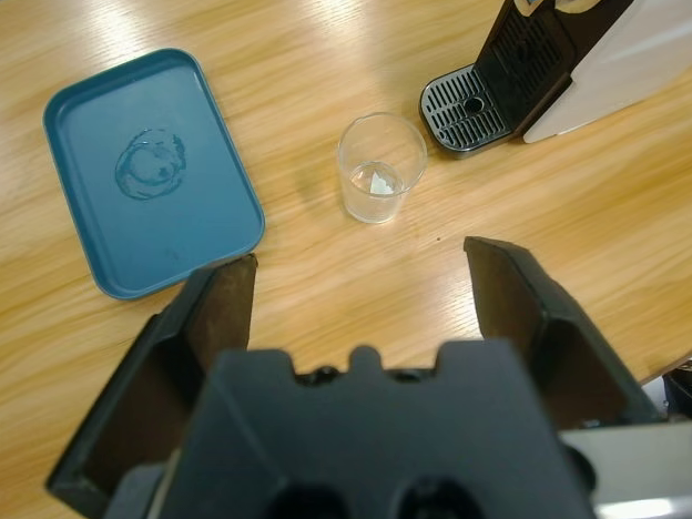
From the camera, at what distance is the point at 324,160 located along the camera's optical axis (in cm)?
35.4

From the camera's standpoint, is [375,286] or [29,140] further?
[29,140]

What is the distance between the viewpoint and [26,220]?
1.123ft

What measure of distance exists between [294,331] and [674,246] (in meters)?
0.413

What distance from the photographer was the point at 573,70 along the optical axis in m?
0.245

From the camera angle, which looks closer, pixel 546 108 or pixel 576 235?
pixel 546 108

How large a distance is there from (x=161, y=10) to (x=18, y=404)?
0.440 m

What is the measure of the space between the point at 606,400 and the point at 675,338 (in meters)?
0.394

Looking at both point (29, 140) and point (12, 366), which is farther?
point (29, 140)

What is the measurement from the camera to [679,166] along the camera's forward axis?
35.4 centimetres

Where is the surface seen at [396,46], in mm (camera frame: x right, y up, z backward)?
(56, 237, -379)

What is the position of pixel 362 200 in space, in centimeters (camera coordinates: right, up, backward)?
(1.4, 5.1, -28.9)

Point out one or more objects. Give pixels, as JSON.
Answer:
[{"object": "glass", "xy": [380, 165]}]

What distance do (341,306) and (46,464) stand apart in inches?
12.48

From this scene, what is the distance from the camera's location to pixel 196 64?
357 mm

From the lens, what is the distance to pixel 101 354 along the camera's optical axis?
1.044 feet

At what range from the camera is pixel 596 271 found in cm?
33.3

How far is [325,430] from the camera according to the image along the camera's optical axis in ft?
0.148
